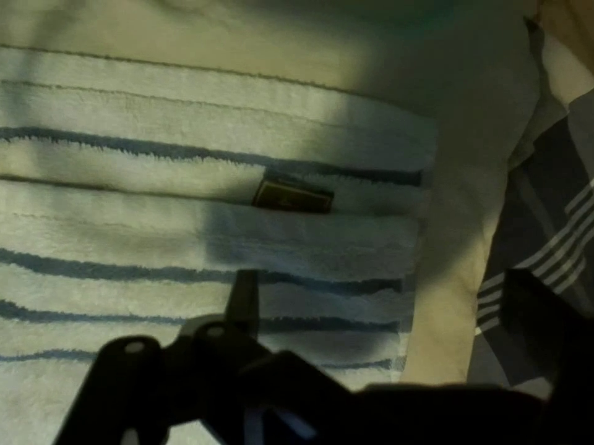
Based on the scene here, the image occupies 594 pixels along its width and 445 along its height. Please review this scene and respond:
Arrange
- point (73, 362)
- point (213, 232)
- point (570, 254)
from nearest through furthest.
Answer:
1. point (213, 232)
2. point (73, 362)
3. point (570, 254)

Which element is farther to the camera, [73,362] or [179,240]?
[73,362]

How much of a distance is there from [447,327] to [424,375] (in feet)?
0.101

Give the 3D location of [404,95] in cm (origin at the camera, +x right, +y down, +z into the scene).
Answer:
(5.0, -5.9, 21.0)

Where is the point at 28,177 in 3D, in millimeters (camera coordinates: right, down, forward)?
(-118, -20, 201)

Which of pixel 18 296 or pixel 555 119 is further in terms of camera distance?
pixel 555 119

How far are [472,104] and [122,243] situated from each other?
178mm

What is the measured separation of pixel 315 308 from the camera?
209 millimetres

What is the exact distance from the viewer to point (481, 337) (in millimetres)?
323

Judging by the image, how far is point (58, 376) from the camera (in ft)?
0.730

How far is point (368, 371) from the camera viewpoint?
22.4 centimetres

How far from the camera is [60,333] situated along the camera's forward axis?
213mm

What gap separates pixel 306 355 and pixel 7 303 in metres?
0.140

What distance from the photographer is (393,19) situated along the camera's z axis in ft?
0.691

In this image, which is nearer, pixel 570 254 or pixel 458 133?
pixel 458 133

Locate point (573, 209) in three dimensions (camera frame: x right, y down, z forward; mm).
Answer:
(206, -9, 338)

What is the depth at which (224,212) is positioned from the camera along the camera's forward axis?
19.5 centimetres

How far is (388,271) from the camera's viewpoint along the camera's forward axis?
0.202 m

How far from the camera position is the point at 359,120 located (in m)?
0.200

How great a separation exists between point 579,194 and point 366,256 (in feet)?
0.766

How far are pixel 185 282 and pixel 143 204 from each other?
0.039m

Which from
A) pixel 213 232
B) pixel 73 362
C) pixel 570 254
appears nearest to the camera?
pixel 213 232

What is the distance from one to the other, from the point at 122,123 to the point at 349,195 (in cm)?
10.1
